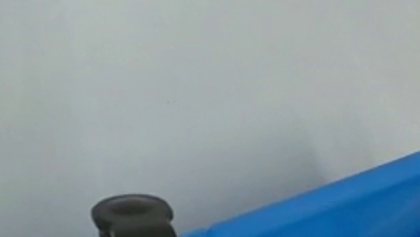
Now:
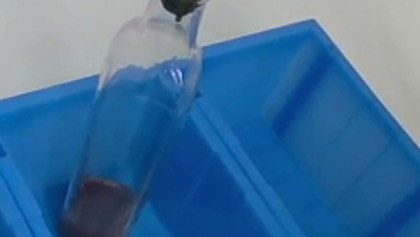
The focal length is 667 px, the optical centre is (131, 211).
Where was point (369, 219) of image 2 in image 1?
out of view
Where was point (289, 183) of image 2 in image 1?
out of view
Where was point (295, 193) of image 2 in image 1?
out of view
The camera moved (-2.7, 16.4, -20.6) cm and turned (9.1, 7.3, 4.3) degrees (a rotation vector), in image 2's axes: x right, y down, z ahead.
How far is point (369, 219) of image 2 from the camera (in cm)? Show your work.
Match in image 1: out of view, so can't triangulate
Depth by eye ~ 55.3 cm
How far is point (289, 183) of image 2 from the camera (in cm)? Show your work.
Match in image 1: out of view, so can't triangulate
Depth by eye ~ 59.8 cm
